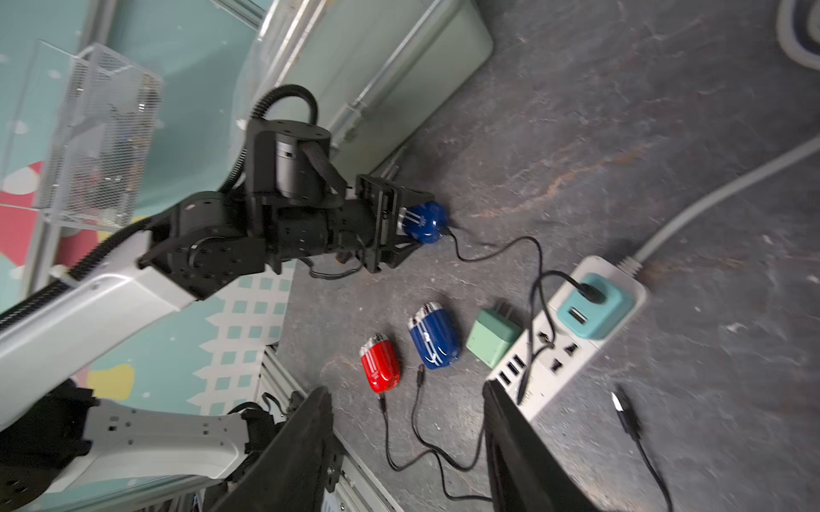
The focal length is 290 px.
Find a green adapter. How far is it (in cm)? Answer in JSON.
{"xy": [493, 335], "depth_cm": 29.7}
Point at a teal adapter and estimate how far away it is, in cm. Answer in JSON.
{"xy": [587, 318], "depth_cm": 20.1}
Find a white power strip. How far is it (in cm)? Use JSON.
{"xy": [562, 361], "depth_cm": 24.6}
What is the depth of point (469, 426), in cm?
32.8
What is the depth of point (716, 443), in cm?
19.8
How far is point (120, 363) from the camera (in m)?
0.59
